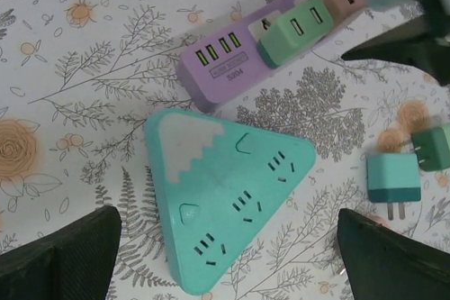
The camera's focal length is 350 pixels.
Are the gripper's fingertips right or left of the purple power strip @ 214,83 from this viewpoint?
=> right
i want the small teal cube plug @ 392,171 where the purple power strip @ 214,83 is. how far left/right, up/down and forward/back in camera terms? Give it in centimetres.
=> 15.7 cm to the left, 6.8 cm up, 4.3 cm back
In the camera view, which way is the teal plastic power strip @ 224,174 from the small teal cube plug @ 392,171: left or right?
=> left
